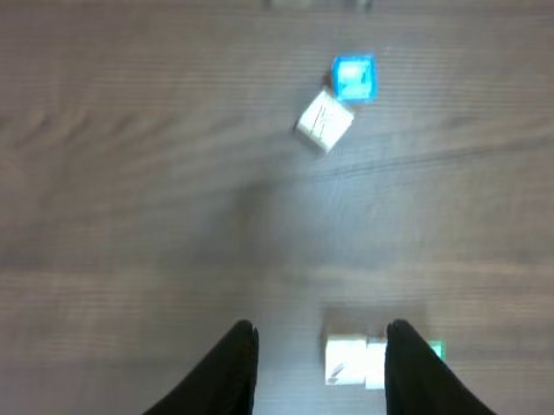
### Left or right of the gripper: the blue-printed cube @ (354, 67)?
right

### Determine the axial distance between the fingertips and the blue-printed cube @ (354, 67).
8.4 inches

